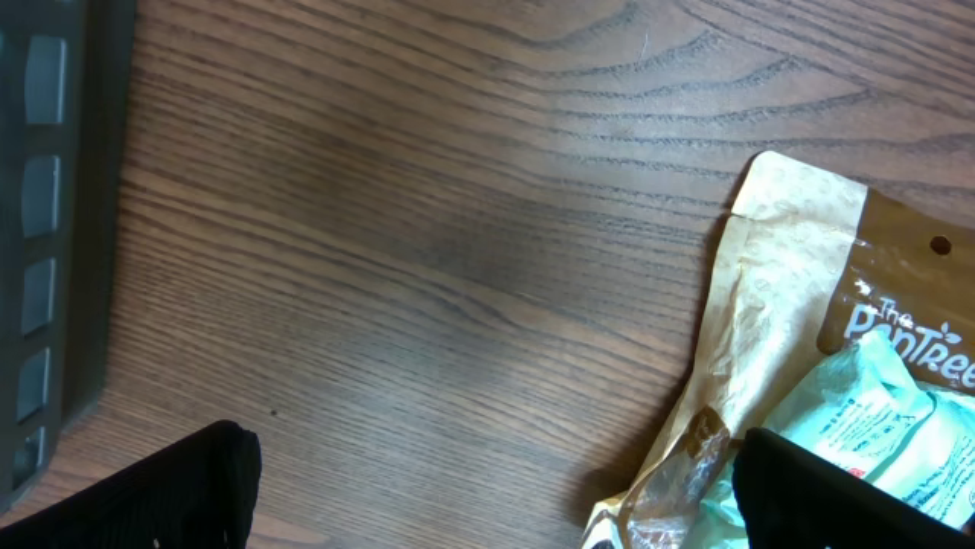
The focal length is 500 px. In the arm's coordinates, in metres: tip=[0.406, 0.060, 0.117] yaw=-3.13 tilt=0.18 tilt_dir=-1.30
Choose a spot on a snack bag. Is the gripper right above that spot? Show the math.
Snack bag: pixel (841, 266)
Spot straight below the gripper: (500, 275)
Offset right in the picture ≈ 0.131 m
Offset up in the picture ≈ 0.012 m
Picture right, in the arm's axes = (cos(yaw), sin(yaw)) = (cos(-3.13), sin(-3.13)) = (-1.000, -0.012)
Picture up, in the arm's axes = (-sin(yaw), cos(yaw)) = (0.012, -1.000)
Move = offset right * picture right + offset up * picture up = 0.131 * (-1.000, -0.012) + 0.012 * (0.012, -1.000) = (-0.131, -0.014) m
New position = tip + move = (0.406, 0.060) + (-0.131, -0.014) = (0.275, 0.046) m
Length of the move = sqrt((-0.131)^2 + (-0.014)^2) = 0.132 m
Lined up (within 0.02 m)? 0.132 >= 0.02, so no
